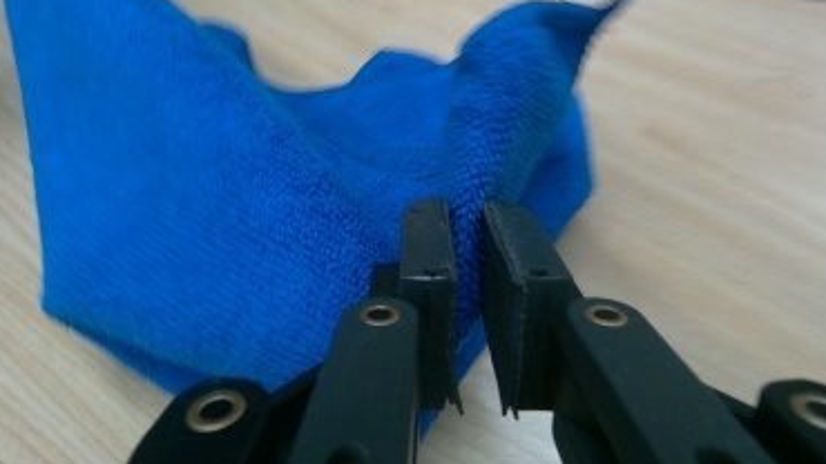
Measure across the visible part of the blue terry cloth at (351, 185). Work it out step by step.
True size ≈ 17.9 cm
Edge pixels: (33, 157), (580, 206)
Size in pixels = sqrt((580 - 33)^2 + (206 - 157)^2) = 549 px
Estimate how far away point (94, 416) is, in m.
0.14
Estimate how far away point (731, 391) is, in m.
0.14
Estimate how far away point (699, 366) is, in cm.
14.1
